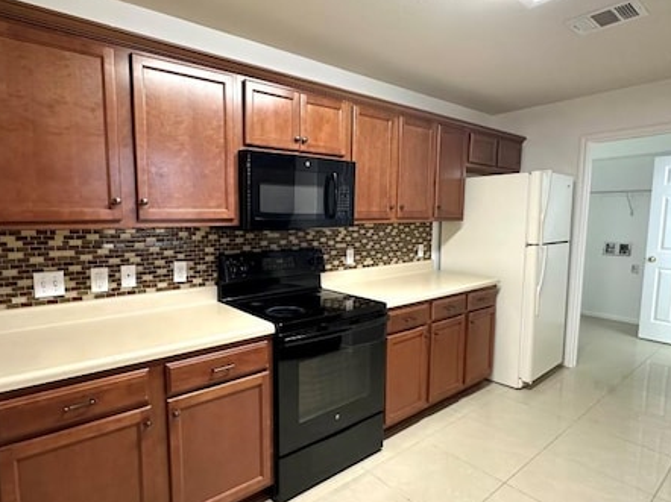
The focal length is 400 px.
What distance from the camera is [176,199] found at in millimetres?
1801

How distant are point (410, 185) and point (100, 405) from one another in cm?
238

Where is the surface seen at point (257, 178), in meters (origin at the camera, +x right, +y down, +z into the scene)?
(-0.41, -0.37, 2.02)

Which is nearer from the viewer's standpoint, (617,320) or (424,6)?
(424,6)

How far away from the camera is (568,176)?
11.6ft

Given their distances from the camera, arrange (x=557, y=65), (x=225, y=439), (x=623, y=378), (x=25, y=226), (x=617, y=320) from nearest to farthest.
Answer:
(x=25, y=226)
(x=225, y=439)
(x=557, y=65)
(x=623, y=378)
(x=617, y=320)

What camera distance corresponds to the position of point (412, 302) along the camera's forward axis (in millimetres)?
2536

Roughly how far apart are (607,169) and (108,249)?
19.5 feet

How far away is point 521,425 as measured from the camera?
277 centimetres

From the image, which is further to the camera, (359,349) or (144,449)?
(359,349)

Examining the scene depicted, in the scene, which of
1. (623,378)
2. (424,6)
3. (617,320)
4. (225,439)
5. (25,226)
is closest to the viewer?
(25,226)

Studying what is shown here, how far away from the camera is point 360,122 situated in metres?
2.59

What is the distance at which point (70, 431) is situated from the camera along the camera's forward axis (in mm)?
1291

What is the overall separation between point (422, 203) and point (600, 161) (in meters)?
3.76

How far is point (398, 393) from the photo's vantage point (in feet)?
8.34

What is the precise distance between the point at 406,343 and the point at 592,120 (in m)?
2.67

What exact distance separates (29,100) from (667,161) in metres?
5.64

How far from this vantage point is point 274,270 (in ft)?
7.97

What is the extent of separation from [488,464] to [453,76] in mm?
2624

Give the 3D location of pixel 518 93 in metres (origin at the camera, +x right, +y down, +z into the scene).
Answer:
(1.51, -1.32, 3.51)

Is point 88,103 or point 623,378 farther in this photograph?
point 623,378

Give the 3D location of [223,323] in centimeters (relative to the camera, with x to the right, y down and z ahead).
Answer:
(-53, 34, 180)

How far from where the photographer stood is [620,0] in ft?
6.72
